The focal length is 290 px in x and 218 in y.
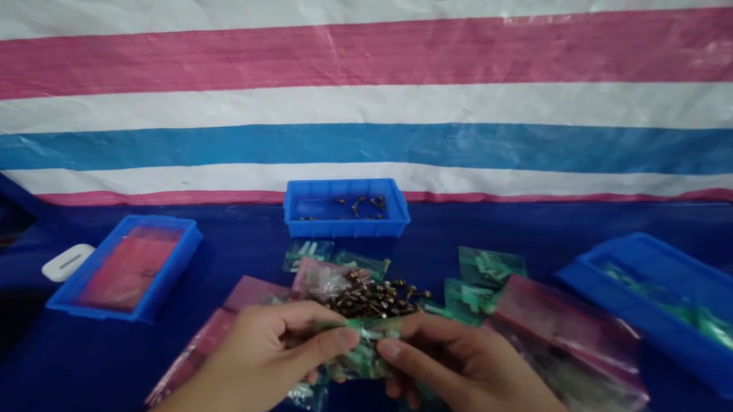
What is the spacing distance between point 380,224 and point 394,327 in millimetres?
159

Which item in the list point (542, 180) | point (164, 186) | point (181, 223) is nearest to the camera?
point (181, 223)

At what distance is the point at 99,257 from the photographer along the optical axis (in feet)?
0.878

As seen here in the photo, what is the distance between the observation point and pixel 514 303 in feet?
1.132

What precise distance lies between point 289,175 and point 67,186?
0.340 metres

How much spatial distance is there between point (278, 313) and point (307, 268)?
11.1cm

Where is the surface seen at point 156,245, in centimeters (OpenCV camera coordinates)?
(-24.8, 6.5, 29.8)

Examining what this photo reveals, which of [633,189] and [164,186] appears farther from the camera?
[633,189]

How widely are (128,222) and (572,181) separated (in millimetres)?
573

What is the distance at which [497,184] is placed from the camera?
443 mm

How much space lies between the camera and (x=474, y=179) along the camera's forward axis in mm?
436

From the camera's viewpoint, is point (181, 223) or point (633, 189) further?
point (633, 189)

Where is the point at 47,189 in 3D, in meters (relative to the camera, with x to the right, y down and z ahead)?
(-0.475, -0.030, 0.325)

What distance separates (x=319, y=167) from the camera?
39.9 cm

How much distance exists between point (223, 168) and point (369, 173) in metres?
0.209

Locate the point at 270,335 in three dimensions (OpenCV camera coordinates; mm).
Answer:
(-68, 121, 203)

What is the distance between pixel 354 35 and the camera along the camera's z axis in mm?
265

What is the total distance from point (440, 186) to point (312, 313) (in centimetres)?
30.0

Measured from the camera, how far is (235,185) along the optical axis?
391 millimetres

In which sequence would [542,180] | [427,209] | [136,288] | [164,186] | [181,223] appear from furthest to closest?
[427,209], [542,180], [164,186], [181,223], [136,288]

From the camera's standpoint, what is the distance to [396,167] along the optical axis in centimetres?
42.0

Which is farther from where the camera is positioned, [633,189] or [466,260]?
[633,189]

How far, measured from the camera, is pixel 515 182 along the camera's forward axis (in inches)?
17.37
